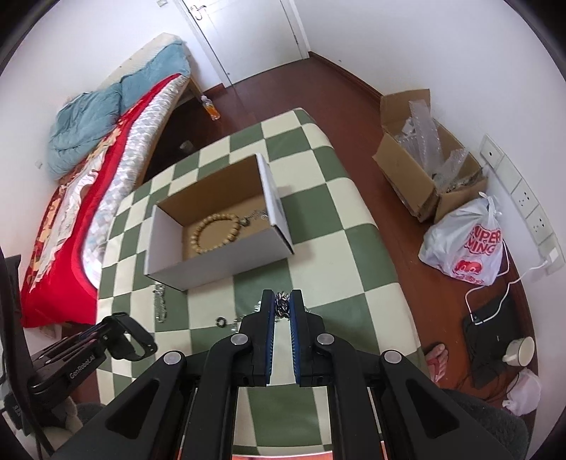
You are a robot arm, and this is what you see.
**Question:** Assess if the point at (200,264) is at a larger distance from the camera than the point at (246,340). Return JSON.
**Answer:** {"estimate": true}

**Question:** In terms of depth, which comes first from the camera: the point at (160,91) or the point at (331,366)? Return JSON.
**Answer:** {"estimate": "point at (331,366)"}

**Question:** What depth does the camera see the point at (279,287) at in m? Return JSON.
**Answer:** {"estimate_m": 0.255}

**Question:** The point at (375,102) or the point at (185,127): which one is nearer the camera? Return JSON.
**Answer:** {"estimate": "point at (375,102)"}

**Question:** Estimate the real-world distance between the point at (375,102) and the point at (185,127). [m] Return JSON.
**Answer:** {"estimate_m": 1.543}

